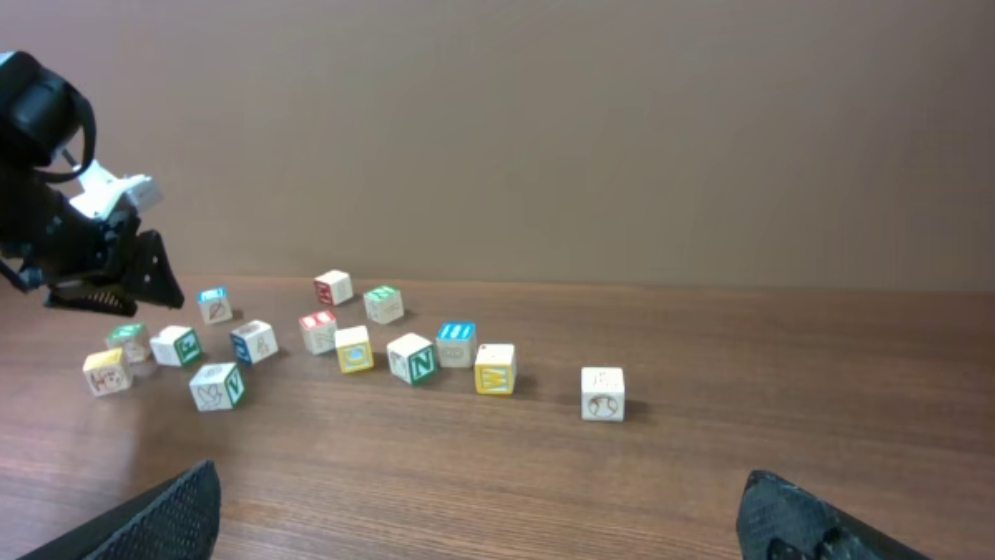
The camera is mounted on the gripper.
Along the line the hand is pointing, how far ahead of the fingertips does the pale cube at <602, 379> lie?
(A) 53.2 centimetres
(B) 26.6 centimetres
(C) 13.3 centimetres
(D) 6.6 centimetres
B
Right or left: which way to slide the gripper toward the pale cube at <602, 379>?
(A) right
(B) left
A
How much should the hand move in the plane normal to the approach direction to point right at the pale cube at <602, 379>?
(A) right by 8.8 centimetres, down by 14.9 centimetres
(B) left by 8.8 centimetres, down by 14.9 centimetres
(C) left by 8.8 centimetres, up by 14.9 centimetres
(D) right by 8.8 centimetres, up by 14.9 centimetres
A
